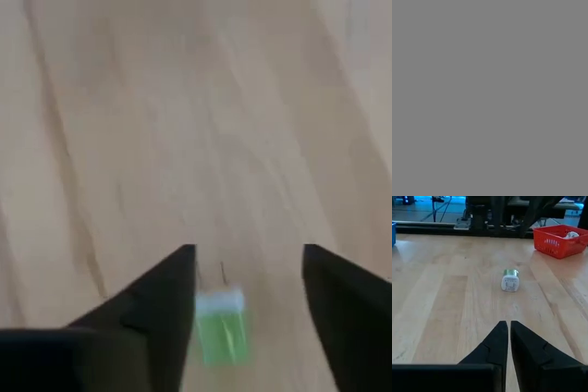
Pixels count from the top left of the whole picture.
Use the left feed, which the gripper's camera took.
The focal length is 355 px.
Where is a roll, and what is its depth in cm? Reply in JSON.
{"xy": [219, 325], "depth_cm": 20.1}
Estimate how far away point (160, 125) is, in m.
0.228
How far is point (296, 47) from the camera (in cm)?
24.0
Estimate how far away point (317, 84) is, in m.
0.235
